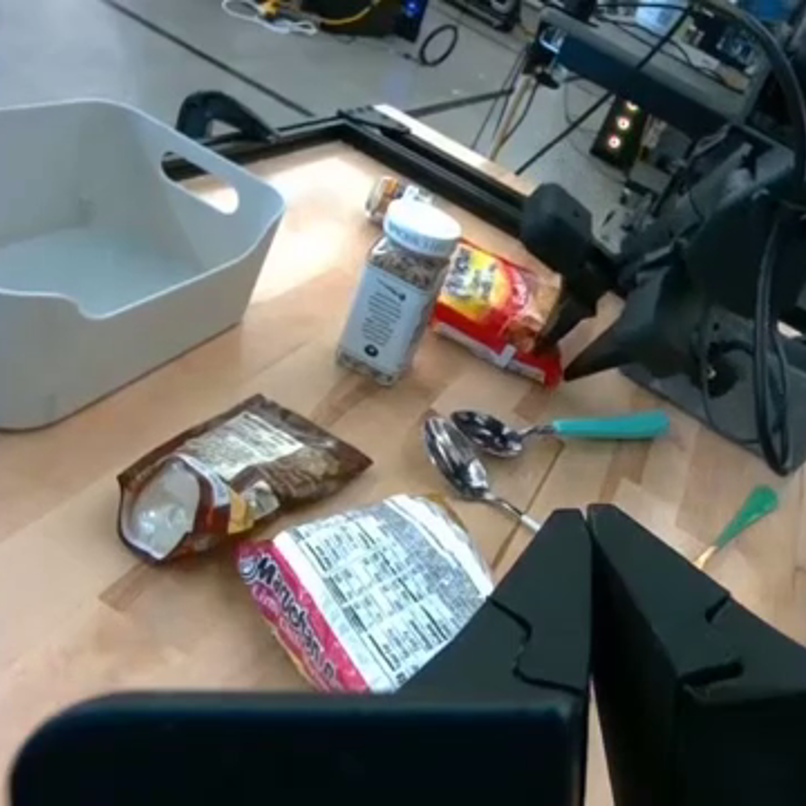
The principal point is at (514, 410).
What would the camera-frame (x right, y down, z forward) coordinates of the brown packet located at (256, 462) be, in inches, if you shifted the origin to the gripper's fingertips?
(-5.3, 0.3, 9.5)
